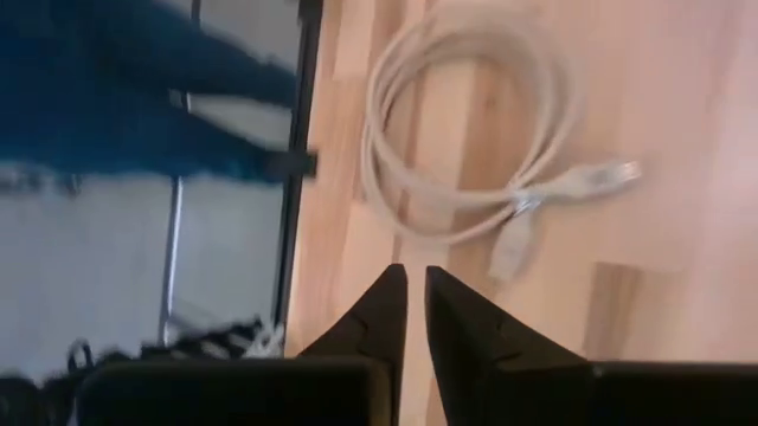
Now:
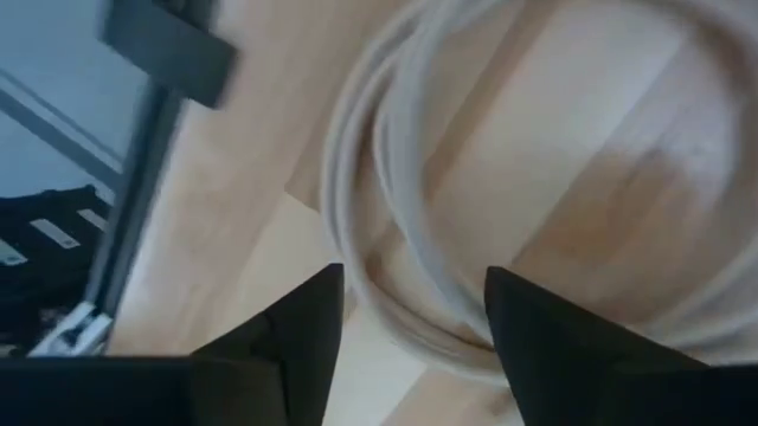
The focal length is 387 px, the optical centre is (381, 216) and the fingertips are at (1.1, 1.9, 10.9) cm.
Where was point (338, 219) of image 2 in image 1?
[379, 201]
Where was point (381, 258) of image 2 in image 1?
[404, 209]
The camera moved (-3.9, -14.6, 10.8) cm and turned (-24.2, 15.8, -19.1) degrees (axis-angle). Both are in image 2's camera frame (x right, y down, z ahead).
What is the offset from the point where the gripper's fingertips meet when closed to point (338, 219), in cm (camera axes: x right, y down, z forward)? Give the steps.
Match in image 1: (379, 201)
Lens distortion: small
Corrected for the turn = (379, 201) rotated by (24.2, -15.8, 19.1) degrees = (300, 2)
Disparity in y = 2 - 219 = -217 px
Pixels from centre = 2 - 216 = -214 px
Depth = (focal length × move down - pixels from centre × move ahead) / disparity = (387 × (-14.6) - (-214) × 10.8) / (-217) = (-5650.2 - (-2311.2)) / (-217) = -3339 / (-217) = 15.4 cm
Right of the camera = (x - centre x) × depth / focal length = (338 - 381) × 15.4 / 387 = -1.7 cm
Down from the camera = (y - centre y) × depth / focal length = (219 - 216) × 15.4 / 387 = 0.1 cm
Offset = (right, down, depth) - fingertips = (-1.7, 0.1, 15.4) - (1.1, 1.9, 10.9) = (-2.8, -1.8, 4.5) cm
Between the fingers? no
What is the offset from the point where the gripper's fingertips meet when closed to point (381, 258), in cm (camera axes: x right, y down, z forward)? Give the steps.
Match in image 1: (404, 209)
Lens distortion: small
Corrected for the turn = (404, 209) rotated by (24.2, -15.8, 19.1) degrees = (324, 24)
Disparity in y = 24 - 258 = -234 px
Pixels from centre = 24 - 216 = -192 px
Depth = (focal length × move down - pixels from centre × move ahead) / disparity = (387 × (-14.6) - (-192) × 10.8) / (-234) = (-5650.2 - (-2073.6)) / (-234) = -3576.6 / (-234) = 15.3 cm
Right of the camera = (x - centre x) × depth / focal length = (381 - 381) × 15.3 / 387 = 0.0 cm
Down from the camera = (y - centre y) × depth / focal length = (258 - 216) × 15.3 / 387 = 1.7 cm
Offset = (right, down, depth) - fingertips = (0.0, 1.7, 15.3) - (1.1, 1.9, 10.9) = (-1.1, -0.2, 4.4) cm
Between the fingers? no
